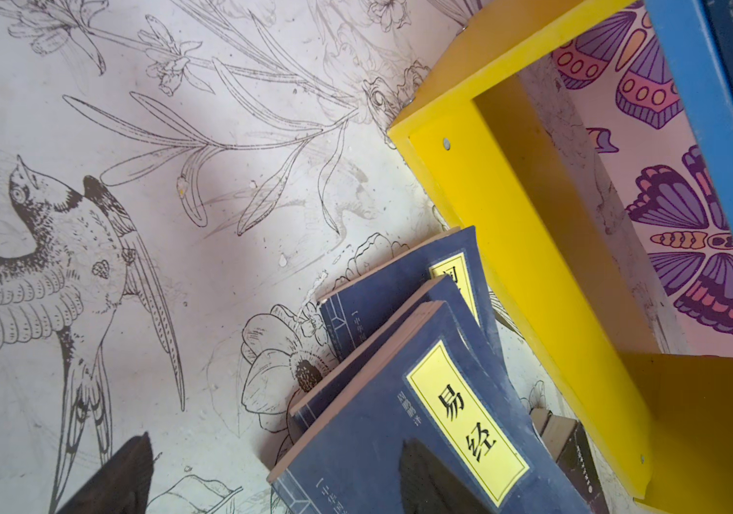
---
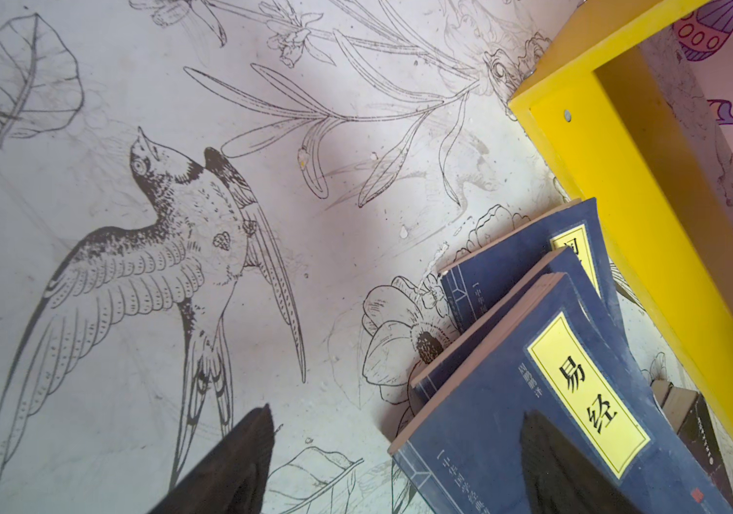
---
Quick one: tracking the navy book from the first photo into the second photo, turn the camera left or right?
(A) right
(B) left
(A) right
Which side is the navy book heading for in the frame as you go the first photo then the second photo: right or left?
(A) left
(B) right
(B) right
